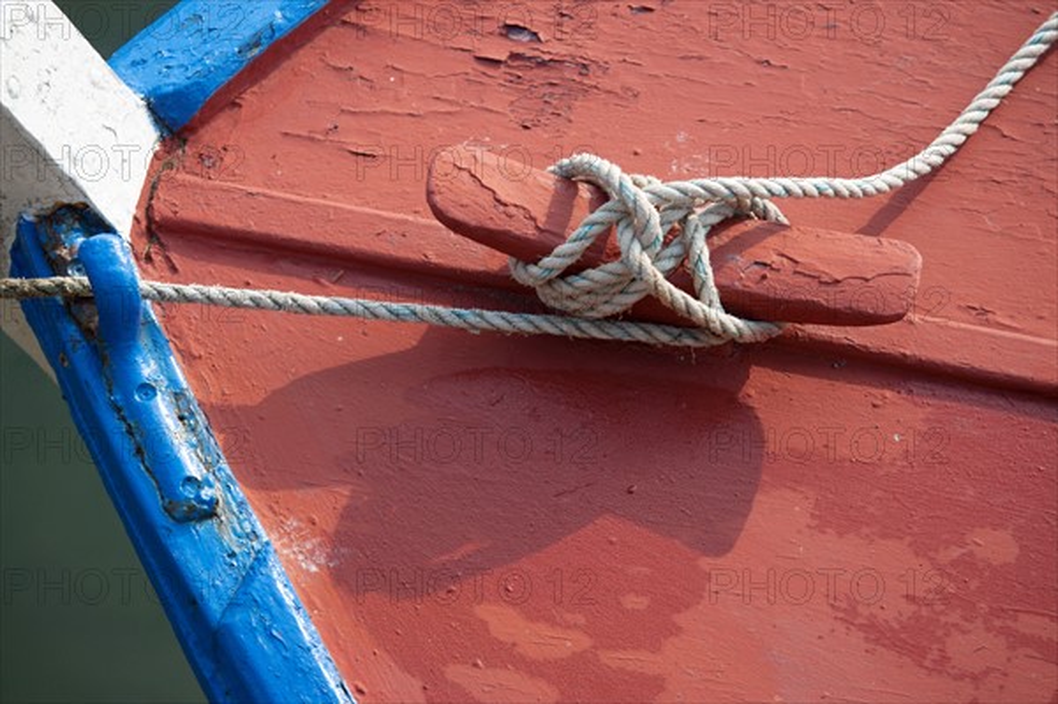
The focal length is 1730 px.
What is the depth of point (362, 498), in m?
1.008
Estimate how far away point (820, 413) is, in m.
1.035
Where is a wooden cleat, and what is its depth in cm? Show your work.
Pixel: (734, 247)
Edge pixels: (427, 187), (910, 297)
Apparent size = √((910 − 427)² + (297 − 187)²) = 495 px
Physical size ≈ 28.0 cm
Depth = focal length × physical size ÷ apparent size = 1730 × 28.0 ÷ 495 = 97.9 cm
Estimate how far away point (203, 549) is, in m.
0.979
